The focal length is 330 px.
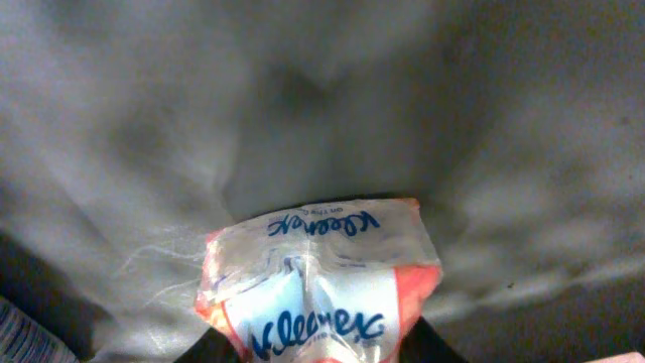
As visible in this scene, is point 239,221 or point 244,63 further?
point 239,221

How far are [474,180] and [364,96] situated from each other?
42 mm

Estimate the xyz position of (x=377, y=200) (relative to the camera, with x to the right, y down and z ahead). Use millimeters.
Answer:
(14, 5, 88)

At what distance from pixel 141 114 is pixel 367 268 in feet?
0.19

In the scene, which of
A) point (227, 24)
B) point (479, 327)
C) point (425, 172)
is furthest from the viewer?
point (479, 327)

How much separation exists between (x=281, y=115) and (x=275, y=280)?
0.120 feet

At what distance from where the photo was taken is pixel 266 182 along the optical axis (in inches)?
3.23

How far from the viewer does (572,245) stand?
0.371 ft

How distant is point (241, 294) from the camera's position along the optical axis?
7.3cm

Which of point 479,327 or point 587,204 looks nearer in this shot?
point 587,204

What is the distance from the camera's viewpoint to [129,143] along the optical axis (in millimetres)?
72

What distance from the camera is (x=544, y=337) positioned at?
12.6cm

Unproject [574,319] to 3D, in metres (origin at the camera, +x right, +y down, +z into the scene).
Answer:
(0.099, 0.054, 0.128)

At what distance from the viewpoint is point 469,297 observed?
0.12 meters

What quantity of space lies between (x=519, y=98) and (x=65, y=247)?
121 mm

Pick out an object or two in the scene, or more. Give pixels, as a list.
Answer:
- clear-wrapped Kleenex tissue pack [321, 292]

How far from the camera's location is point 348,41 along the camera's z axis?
0.07 metres

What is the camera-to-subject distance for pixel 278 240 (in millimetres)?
81
